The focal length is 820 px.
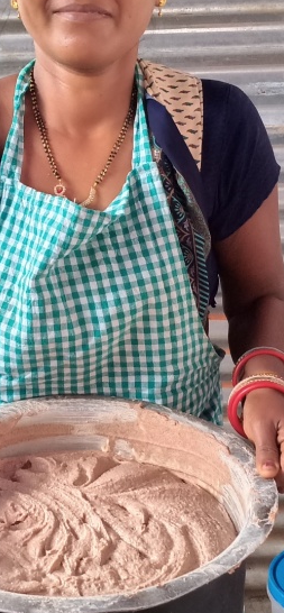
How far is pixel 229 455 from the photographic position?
1415mm

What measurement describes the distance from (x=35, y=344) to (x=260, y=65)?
1983 mm

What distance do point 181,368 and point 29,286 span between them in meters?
0.35

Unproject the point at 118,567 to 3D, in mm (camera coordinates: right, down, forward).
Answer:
(-37, 402, 1265)

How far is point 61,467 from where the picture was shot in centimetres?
154

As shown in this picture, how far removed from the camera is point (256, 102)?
125 inches

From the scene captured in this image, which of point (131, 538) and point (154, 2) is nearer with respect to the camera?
point (131, 538)

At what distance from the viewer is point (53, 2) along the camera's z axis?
1445 millimetres

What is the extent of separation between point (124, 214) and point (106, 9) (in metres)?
0.36

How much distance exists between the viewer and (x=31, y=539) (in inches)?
52.8

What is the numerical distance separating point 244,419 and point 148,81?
2.38 feet

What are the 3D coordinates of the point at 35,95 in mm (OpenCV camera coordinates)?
(-222, -438, 1700)

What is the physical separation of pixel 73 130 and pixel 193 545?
2.77 feet

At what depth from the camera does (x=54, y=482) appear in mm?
1498

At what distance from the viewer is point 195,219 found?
1.61 metres

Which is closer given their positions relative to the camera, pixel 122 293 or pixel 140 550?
pixel 140 550

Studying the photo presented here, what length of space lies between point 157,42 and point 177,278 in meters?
1.79

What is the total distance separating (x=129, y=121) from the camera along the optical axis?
1693 millimetres

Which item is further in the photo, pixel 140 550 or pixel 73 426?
pixel 73 426

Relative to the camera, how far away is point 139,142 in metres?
1.61

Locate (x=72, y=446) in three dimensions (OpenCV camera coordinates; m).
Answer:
(-0.14, 0.28, 1.62)
